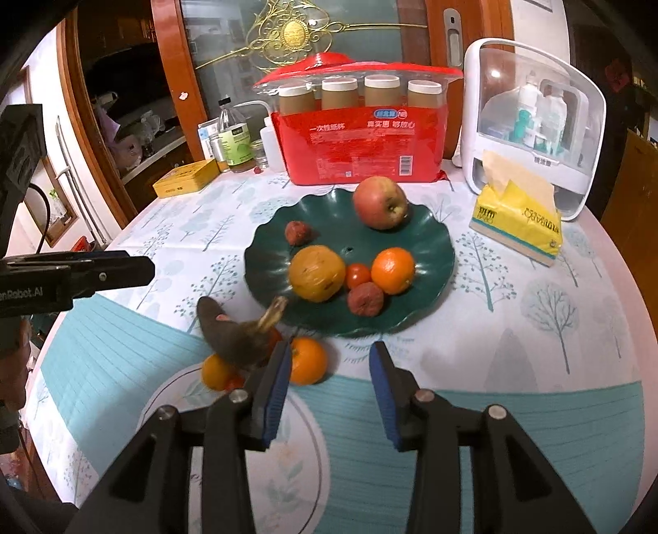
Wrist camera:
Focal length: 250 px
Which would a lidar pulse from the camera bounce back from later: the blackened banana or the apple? The apple
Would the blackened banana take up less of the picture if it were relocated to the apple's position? Yes
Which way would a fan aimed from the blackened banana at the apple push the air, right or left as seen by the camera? Right
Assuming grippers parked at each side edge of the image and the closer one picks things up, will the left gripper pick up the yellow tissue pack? No
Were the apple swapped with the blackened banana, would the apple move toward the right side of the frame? No
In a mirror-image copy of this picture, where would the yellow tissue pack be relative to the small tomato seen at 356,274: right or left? Left
